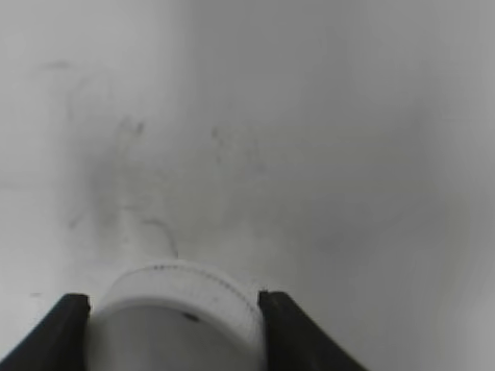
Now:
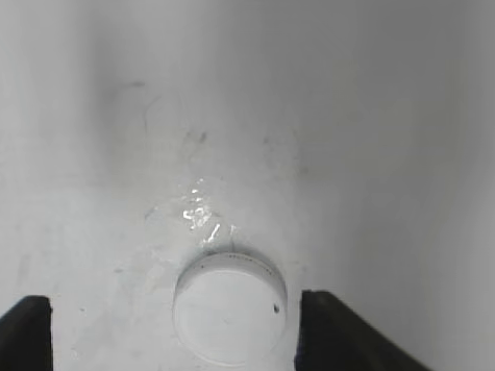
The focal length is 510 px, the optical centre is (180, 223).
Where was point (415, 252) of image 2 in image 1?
[385, 238]
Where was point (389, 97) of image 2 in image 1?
[347, 45]
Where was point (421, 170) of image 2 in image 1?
[388, 135]
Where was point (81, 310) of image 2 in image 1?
out of view
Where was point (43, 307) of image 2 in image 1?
on the gripper
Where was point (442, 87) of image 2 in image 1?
[409, 31]
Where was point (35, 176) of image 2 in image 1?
out of view
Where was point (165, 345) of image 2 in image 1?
hidden
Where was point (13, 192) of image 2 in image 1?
out of view
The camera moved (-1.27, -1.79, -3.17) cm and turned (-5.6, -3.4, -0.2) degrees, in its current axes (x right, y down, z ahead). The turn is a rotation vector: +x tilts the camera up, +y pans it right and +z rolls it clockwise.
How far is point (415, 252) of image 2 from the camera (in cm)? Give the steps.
Same point in image 1: (385, 238)
Lens distortion: small
Without the rotation = (385, 238) rotated by (5.6, 3.4, 0.2) degrees = (422, 189)
Parallax in y = 189 - 252 = -63 px
Pixels from centre = 189 - 223 = -34 px
Depth = (focal length * move down - pixels from centre * move ahead) / parallax = (510 * (-1.79) - (-34) * (-3.17)) / (-63) = (-912.9 - 107.78) / (-63) = -1020.68 / (-63) = 16.2 cm
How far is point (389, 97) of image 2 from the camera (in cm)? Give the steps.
Same point in image 1: (347, 45)
Lens distortion: small
Without the rotation = (347, 45) rotated by (5.6, 3.4, 0.2) degrees = (390, -17)
Parallax in y = -17 - 97 = -114 px
Pixels from centre = -17 - 223 = -240 px
Depth = (focal length * move down - pixels from centre * move ahead) / parallax = (510 * (-1.79) - (-240) * (-3.17)) / (-114) = (-912.9 - 760.8) / (-114) = -1673.7 / (-114) = 14.7 cm
